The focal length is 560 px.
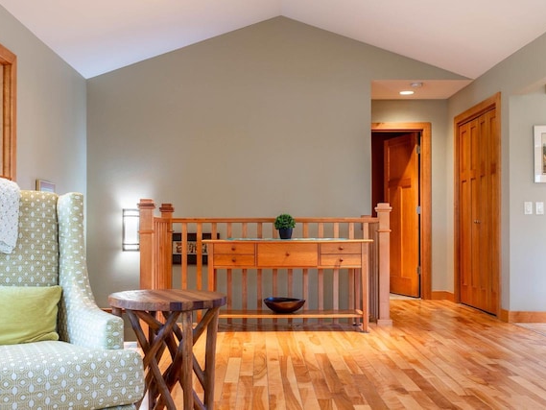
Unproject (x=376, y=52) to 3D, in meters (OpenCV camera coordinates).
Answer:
(1.11, -1.63, 6.03)

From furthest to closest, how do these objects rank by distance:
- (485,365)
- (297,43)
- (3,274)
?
(297,43) > (485,365) > (3,274)

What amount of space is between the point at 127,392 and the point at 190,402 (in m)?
0.37

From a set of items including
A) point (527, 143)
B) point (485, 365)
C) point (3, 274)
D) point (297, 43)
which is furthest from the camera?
point (297, 43)

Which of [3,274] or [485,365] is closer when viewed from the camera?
[3,274]

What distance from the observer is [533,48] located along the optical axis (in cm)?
474

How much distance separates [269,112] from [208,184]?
3.30 feet

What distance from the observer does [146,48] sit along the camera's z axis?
224 inches

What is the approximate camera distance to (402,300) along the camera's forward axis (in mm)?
6846

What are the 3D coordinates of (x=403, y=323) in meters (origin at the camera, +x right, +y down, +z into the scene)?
(1.20, 1.09, 5.20)

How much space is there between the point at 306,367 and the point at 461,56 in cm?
354

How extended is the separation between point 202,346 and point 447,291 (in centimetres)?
366

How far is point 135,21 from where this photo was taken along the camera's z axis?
195 inches

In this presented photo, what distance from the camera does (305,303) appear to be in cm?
510

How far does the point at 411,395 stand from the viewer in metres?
2.98

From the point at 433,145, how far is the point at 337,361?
12.8 ft

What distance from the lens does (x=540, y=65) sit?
181 inches

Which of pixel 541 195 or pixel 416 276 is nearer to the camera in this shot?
pixel 541 195

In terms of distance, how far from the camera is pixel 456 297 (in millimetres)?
6508

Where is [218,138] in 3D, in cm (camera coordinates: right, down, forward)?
(-58, -71, 602)

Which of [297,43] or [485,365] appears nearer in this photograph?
[485,365]

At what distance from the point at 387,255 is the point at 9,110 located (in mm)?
3299

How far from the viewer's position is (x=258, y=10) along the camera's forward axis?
222 inches
